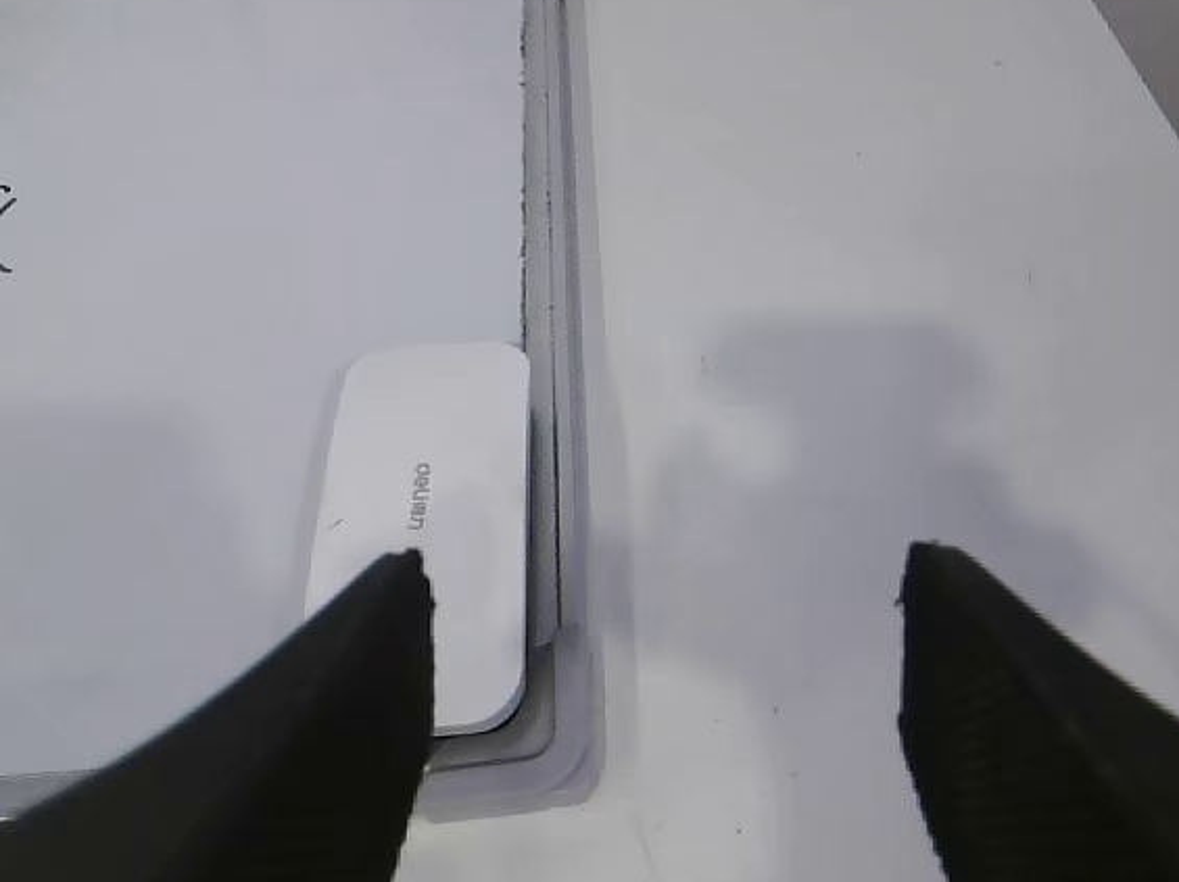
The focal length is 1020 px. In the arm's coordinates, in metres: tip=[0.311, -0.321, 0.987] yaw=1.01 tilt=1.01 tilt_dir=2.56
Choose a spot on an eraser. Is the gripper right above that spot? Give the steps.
Eraser: at (424, 530)
Where the gripper would land: (633, 869)
Error right in the picture ~ -0.061 m
Error up in the picture ~ 0.087 m
Picture right, in the arm's axes = (cos(yaw), sin(yaw)) = (cos(1.01), sin(1.01)) = (0.532, 0.847)
Picture up, in the arm's axes = (-sin(yaw), cos(yaw)) = (-0.847, 0.532)
Move = error right * picture right + error up * picture up = -0.061 * (0.532, 0.847) + 0.087 * (-0.847, 0.532) = (-0.106, -0.005) m
Goal = tip + move = (0.311, -0.321) + (-0.106, -0.005) = (0.205, -0.326) m
Length of the move = sqrt((-0.106)**2 + (-0.005)**2) = 0.106 m
Lined up (within 0.02 m)? 0.106 >= 0.02, so no
